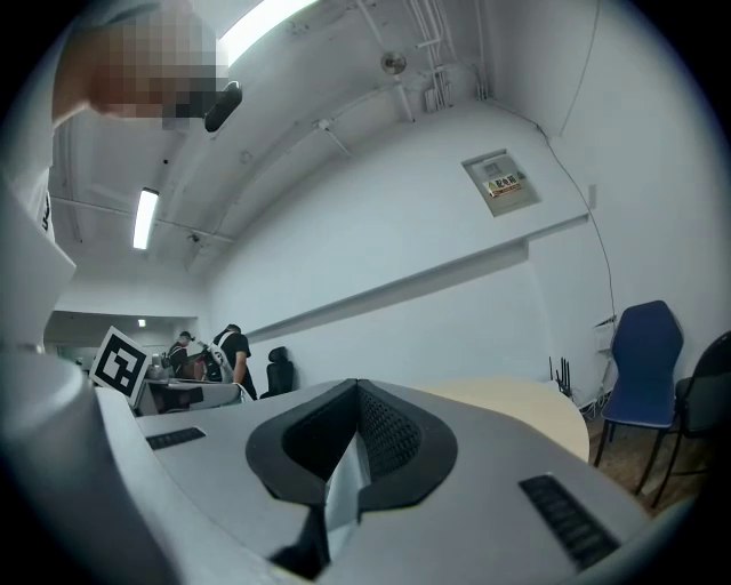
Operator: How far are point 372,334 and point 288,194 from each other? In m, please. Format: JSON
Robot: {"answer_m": 1.851}
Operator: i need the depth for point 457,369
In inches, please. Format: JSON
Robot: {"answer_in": 44.9}
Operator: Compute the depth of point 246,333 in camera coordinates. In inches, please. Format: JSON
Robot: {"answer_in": 79.0}
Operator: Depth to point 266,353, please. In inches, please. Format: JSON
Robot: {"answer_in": 79.6}
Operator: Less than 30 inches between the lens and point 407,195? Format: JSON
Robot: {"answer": false}
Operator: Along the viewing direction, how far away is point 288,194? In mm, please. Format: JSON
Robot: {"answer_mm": 1803}
